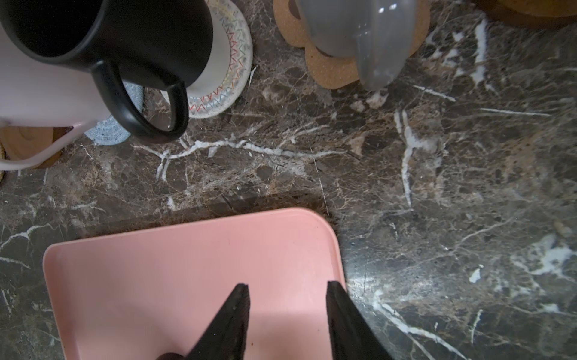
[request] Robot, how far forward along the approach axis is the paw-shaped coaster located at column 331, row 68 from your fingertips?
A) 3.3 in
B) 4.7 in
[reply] B
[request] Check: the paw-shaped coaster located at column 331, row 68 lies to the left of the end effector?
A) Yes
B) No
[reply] B
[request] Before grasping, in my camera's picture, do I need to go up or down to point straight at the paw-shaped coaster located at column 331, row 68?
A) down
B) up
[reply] B
